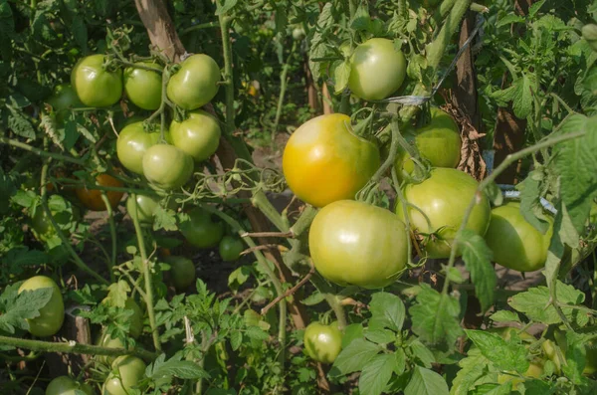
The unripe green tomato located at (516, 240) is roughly 6.4 centimetres across.
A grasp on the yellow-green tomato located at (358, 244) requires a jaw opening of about 7.8 centimetres.
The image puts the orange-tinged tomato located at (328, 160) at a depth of 69.5 centimetres.
